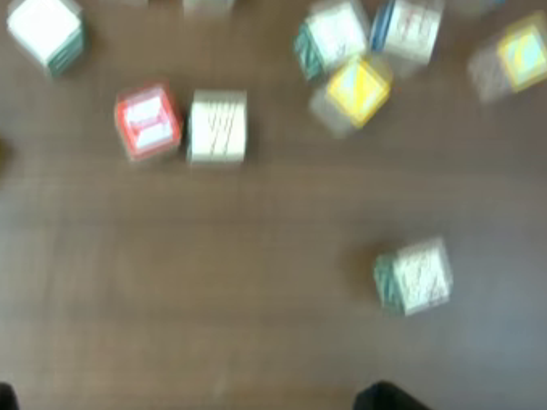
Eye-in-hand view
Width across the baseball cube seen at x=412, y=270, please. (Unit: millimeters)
44
